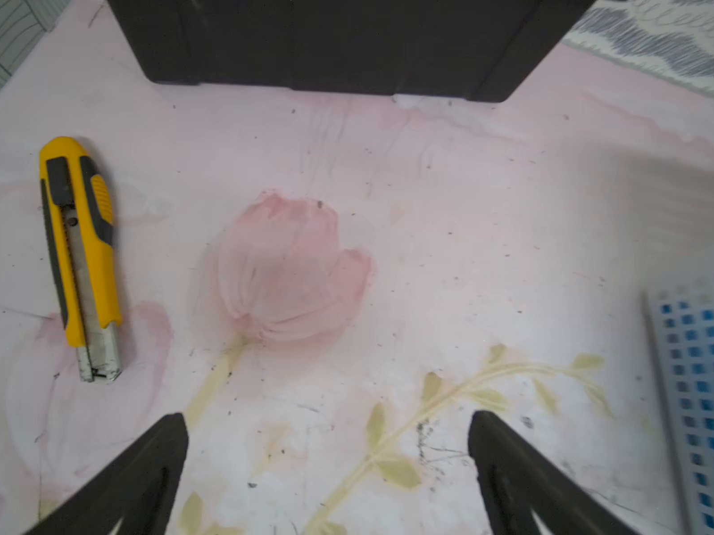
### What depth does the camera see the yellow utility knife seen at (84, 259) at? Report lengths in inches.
6.7

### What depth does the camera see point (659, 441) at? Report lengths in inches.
9.4

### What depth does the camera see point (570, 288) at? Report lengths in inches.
10.3

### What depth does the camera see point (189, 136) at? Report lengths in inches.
8.8

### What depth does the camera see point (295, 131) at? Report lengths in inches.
9.7

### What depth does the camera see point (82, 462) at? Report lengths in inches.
6.1

